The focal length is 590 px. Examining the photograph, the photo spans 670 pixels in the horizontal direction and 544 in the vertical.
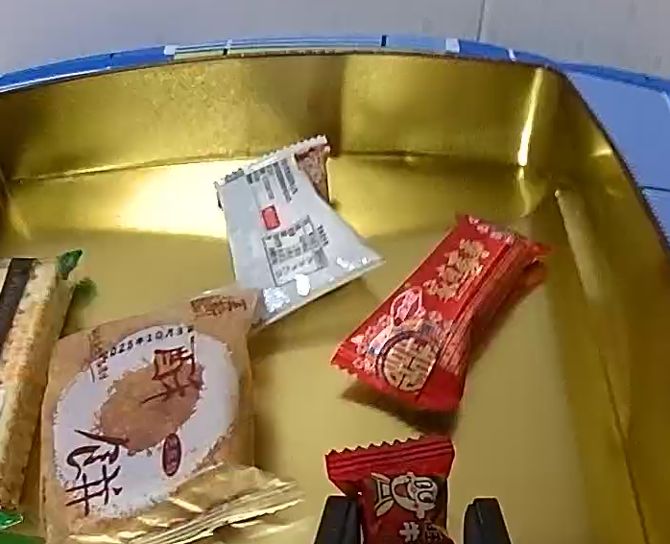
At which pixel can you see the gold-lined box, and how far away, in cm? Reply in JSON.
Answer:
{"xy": [259, 111], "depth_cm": 25.0}

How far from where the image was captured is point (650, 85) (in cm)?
32.8

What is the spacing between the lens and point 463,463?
0.155m

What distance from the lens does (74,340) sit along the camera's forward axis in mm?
173

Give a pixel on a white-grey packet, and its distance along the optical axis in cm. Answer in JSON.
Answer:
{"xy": [288, 236], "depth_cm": 20.2}

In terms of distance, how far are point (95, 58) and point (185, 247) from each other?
0.726 feet

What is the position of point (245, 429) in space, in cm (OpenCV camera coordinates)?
(-2.2, 3.8, 13.9)

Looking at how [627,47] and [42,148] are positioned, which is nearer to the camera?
[42,148]

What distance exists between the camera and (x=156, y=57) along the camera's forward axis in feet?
1.138

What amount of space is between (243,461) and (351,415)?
0.046 metres

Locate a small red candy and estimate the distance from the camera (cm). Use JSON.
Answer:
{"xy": [399, 472], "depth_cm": 11.9}

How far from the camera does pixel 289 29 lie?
0.385 m

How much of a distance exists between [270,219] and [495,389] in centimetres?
9.8

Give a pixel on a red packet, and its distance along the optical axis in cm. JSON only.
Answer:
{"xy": [446, 314], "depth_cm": 16.3}

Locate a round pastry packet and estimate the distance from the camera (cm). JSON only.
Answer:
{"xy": [150, 417], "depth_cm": 14.1}

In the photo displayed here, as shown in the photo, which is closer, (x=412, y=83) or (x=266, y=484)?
(x=266, y=484)

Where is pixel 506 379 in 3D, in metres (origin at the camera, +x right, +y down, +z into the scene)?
(0.053, 0.033, 0.175)

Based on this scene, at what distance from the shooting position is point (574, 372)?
0.175m

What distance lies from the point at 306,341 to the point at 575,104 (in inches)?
5.24

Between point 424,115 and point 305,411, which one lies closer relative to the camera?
point 305,411

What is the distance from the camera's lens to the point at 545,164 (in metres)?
0.240

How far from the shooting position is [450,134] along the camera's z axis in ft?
0.824
